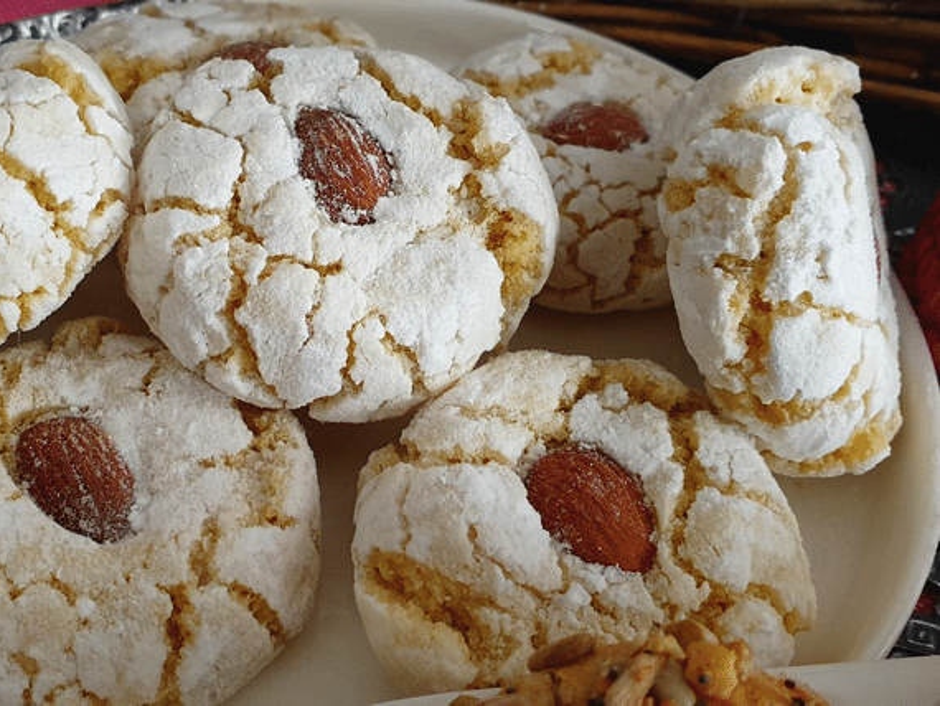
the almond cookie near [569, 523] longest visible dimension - 6 cm
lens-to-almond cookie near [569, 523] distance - 21 cm
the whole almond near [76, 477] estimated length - 2 cm
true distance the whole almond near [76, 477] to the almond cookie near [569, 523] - 7 cm
